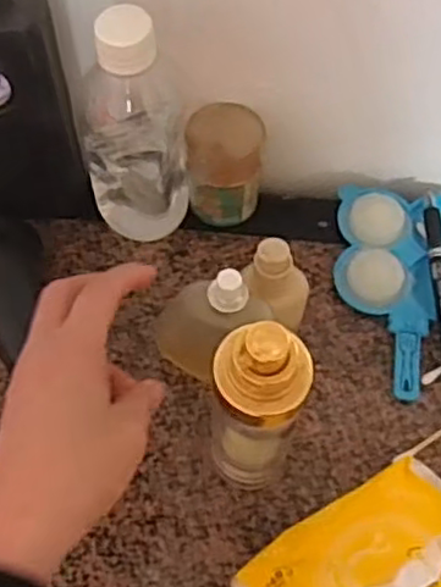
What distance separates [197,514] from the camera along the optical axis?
0.45m

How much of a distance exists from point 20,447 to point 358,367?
0.761 ft

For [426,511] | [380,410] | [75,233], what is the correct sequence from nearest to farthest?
1. [426,511]
2. [380,410]
3. [75,233]

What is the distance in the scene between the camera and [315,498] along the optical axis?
1.476ft

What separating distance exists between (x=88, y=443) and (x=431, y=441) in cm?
22.1

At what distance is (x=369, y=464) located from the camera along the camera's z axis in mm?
460

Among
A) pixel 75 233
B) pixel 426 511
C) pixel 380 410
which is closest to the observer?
pixel 426 511

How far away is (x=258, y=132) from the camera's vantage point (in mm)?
479

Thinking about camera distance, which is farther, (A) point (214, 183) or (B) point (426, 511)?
(A) point (214, 183)

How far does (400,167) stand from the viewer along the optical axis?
1.771 feet

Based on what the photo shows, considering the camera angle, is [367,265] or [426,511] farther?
[367,265]

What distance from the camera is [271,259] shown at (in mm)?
402

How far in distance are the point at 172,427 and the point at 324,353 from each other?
10.5 centimetres

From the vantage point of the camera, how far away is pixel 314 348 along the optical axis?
19.26 inches

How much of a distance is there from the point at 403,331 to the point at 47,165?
247 millimetres

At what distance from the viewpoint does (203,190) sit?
0.50 meters

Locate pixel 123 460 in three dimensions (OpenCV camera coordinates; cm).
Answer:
(-4.3, 7.4, 34.5)

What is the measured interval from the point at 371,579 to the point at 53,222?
0.30 metres

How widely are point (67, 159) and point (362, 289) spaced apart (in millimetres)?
205

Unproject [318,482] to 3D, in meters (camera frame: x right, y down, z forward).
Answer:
(0.055, 0.108, 0.454)

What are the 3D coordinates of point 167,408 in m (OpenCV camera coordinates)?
(-0.032, 0.069, 0.471)

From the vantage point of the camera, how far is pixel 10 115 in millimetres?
424
